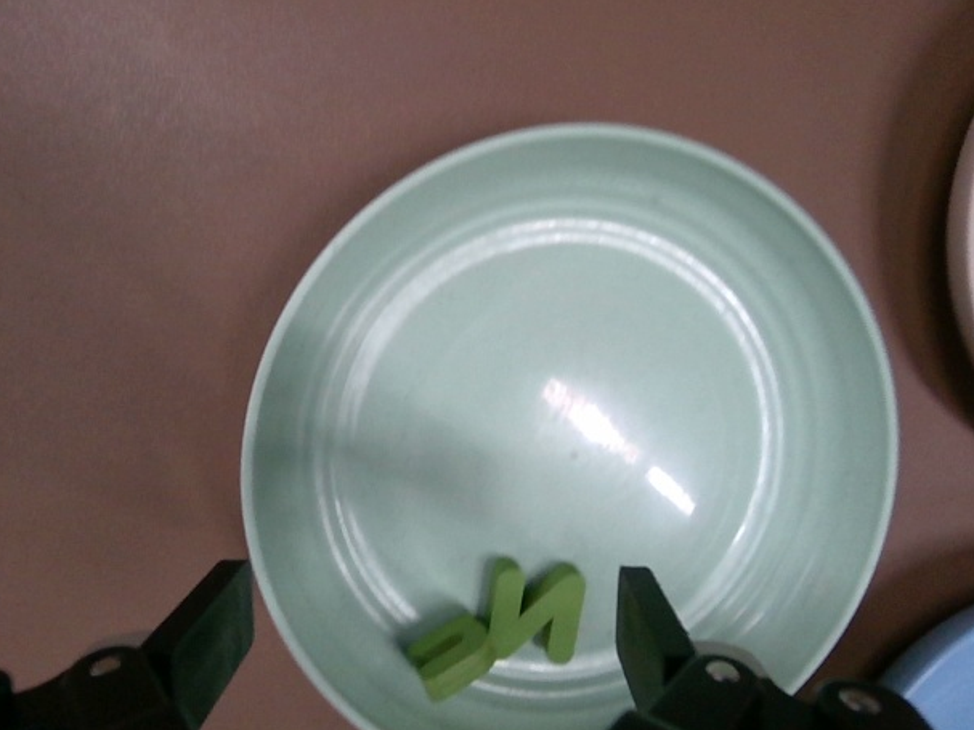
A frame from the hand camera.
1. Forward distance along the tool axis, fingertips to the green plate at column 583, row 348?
1.6 inches
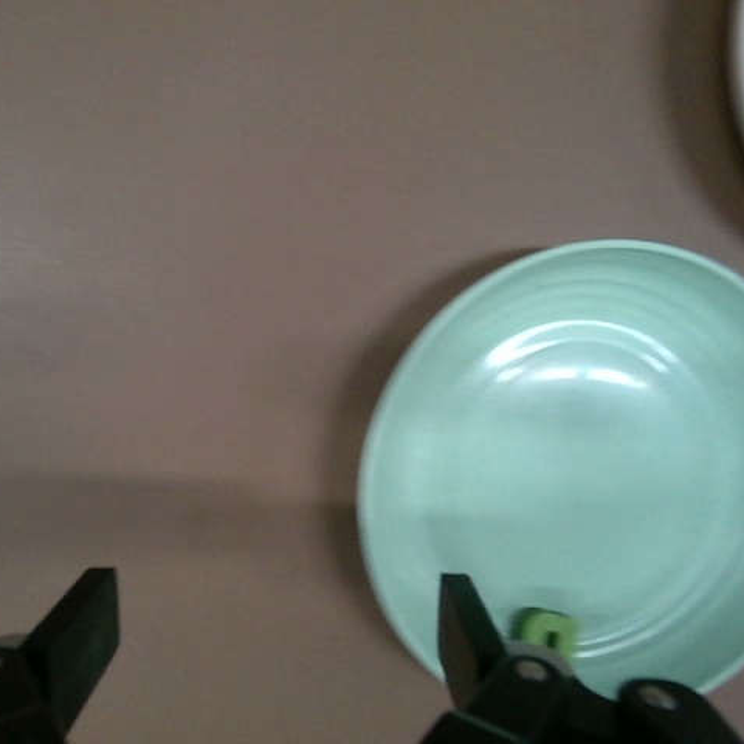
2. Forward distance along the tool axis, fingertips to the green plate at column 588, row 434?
3.7 inches
